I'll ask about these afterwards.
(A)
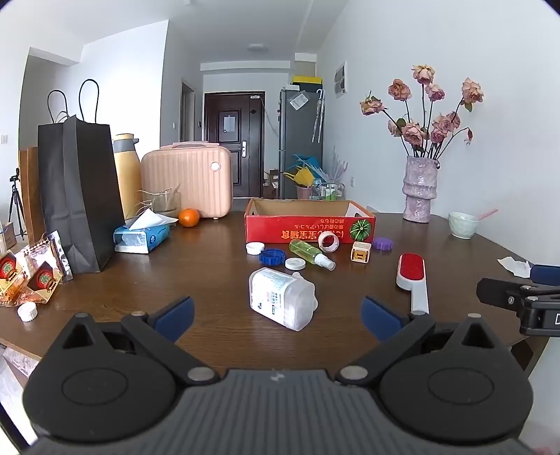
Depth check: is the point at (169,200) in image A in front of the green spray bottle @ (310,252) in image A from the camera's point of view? No.
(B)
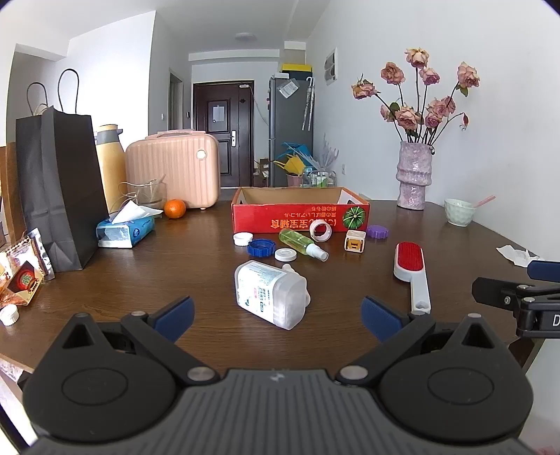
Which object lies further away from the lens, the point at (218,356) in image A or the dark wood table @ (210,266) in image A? The dark wood table @ (210,266) in image A.
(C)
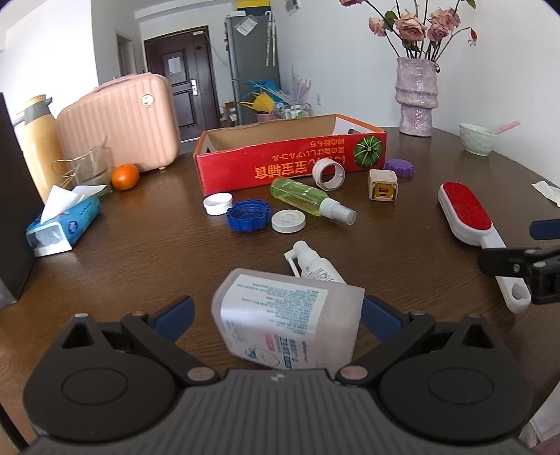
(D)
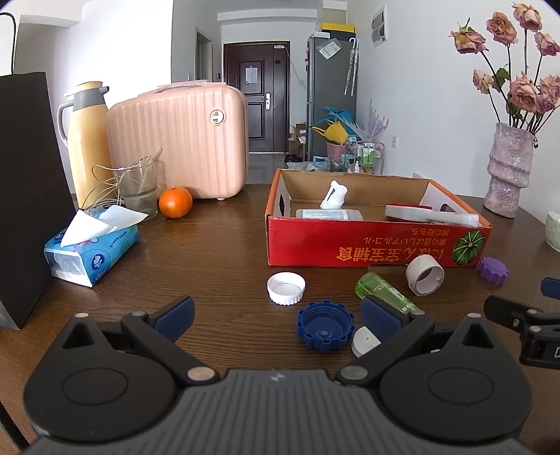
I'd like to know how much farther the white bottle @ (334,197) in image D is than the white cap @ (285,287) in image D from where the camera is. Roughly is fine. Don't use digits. Two inches.
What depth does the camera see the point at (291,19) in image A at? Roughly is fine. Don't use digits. Ninety-five inches.
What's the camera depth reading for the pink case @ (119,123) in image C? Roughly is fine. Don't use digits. Nineteen inches.
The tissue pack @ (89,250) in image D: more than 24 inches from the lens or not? No.
